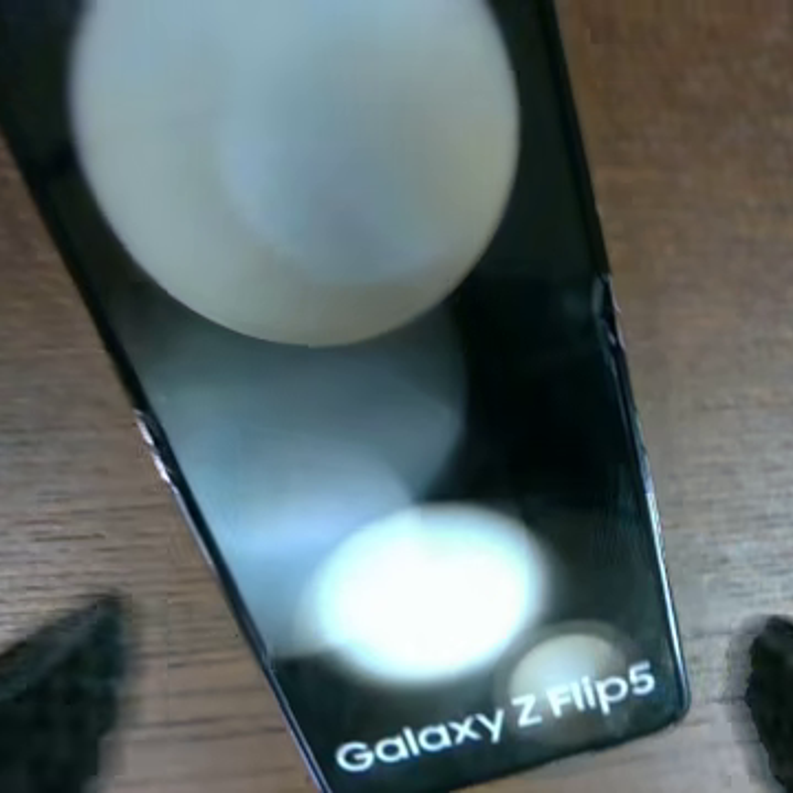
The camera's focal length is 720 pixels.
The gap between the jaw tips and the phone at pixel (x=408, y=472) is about twenty-eight millimetres.
